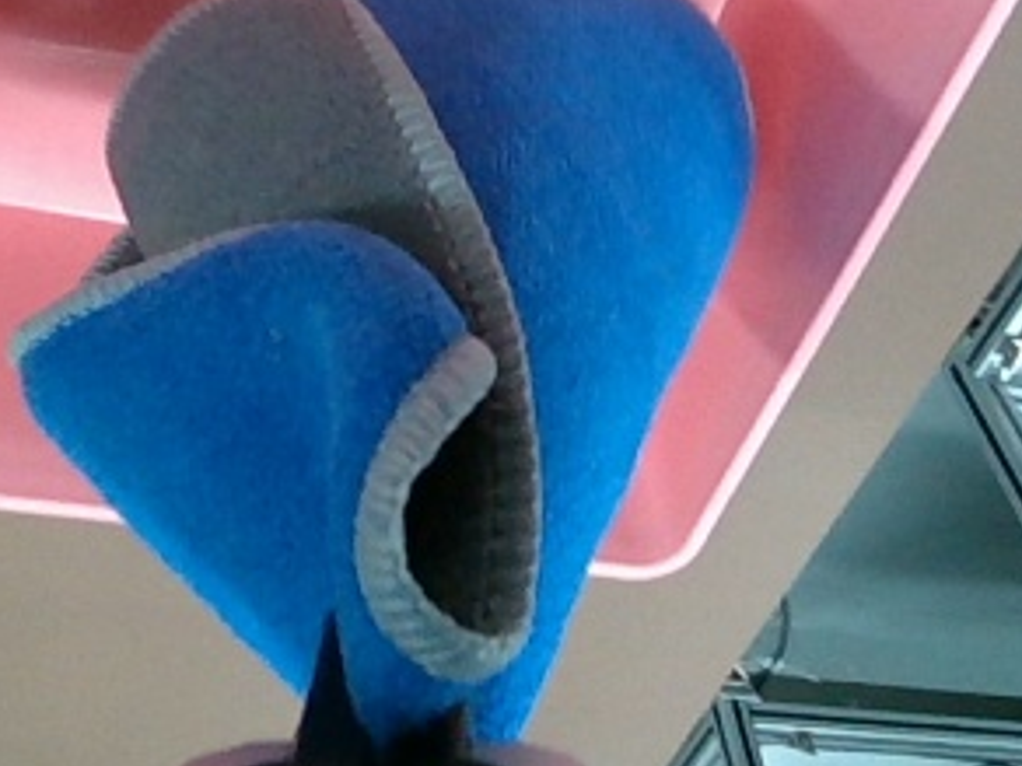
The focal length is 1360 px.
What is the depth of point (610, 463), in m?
0.186
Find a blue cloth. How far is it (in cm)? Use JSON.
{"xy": [432, 176], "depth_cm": 17.5}
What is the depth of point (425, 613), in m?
0.134
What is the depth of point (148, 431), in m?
0.177
